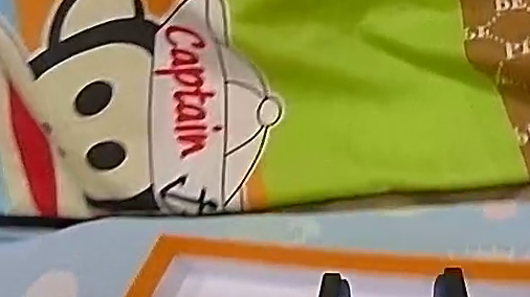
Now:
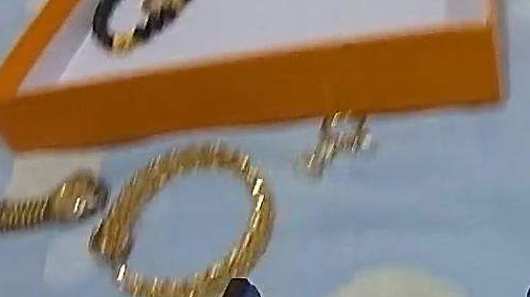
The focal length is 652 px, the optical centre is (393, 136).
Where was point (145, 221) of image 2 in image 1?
out of view
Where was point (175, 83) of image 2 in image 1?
out of view
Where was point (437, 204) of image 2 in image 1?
out of view
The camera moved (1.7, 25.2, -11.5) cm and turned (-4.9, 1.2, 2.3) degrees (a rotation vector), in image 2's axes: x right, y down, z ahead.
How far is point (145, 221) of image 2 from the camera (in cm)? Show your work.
Match in image 1: out of view, so can't triangulate
Depth by eye ≈ 20.8 cm
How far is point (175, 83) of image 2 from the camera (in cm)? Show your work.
Match in image 1: out of view, so can't triangulate
Depth by eye ≈ 21.3 cm
